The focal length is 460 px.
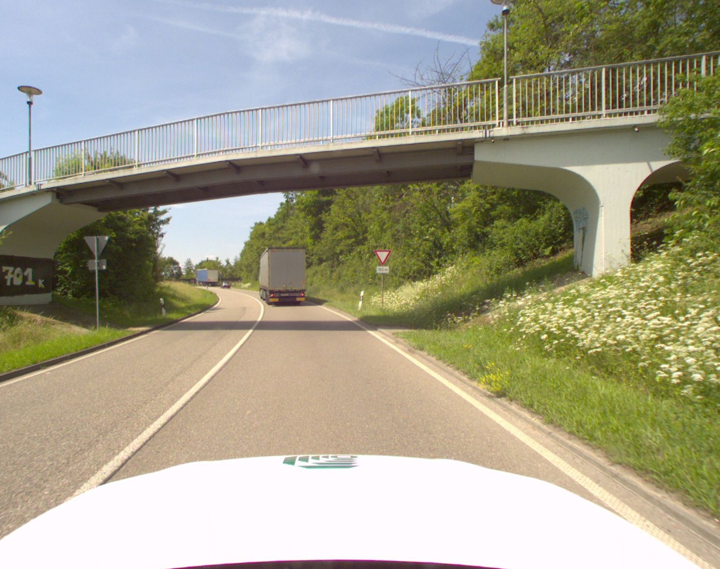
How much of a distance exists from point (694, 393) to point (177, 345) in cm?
1063

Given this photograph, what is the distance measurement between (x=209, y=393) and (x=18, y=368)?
15.3 feet

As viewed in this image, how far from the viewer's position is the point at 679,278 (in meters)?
8.59

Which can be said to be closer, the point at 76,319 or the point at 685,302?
the point at 685,302

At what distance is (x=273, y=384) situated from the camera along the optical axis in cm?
687

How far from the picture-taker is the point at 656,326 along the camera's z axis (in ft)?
21.7

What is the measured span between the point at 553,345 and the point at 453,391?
3025mm

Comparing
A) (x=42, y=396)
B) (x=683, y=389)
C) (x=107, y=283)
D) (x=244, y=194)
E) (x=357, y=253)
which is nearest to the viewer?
(x=683, y=389)

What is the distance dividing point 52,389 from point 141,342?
6.03 meters

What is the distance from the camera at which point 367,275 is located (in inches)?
1337

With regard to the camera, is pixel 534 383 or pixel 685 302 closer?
pixel 534 383

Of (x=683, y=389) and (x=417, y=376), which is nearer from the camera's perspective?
(x=683, y=389)

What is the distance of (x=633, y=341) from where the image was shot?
23.2 feet

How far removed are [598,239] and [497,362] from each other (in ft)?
21.0

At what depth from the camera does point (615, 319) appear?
24.1 feet

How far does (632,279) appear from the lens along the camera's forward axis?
880 centimetres

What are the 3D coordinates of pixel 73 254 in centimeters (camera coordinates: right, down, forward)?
(-1350, -138, 2017)

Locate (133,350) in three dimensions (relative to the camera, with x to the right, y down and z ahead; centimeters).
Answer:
(-571, 163, 1094)

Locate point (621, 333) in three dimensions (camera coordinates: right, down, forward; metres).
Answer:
(3.62, 0.68, 6.88)

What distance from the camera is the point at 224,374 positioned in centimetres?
771

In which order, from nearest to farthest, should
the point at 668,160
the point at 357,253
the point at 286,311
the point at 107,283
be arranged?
the point at 668,160 < the point at 107,283 < the point at 286,311 < the point at 357,253

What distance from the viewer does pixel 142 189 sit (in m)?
15.1

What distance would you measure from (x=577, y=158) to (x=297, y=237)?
5345 centimetres
